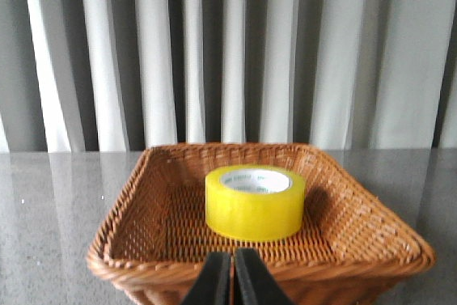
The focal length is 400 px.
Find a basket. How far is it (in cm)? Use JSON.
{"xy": [116, 235], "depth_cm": 31.2}
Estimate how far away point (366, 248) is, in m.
0.36
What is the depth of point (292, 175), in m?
0.46
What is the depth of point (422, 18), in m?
0.74
